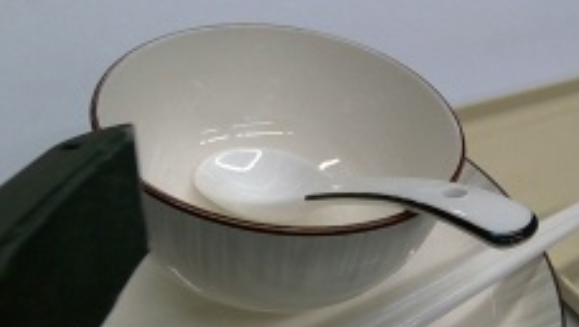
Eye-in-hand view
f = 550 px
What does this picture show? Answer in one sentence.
A white bowl with a dark brown rim sits on a plate, with a white spoon resting in it and its handle over the edge.

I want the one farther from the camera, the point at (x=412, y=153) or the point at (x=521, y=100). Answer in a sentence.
The point at (x=521, y=100) is more distant.

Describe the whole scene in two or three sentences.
A white bowl with a dark rim stands on a white plate, and a white spoon with a dark edge on its handle rests inside it. A long, pale, stick-like object lies at the lower right, near a beige surface. A dark gripper part reaches in from the left, and the background is a plain pale grey.

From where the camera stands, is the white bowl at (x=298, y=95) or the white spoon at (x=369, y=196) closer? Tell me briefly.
Closer: the white spoon

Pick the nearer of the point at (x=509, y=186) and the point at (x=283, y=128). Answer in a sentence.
The closer one is the point at (x=283, y=128).

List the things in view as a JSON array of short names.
["white bowl with dark rim", "white spoon", "white plate", "pale stick-like object", "beige surface", "dark gripper part"]

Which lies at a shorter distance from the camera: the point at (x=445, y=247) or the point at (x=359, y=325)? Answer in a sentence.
The point at (x=359, y=325) is nearer the lens.

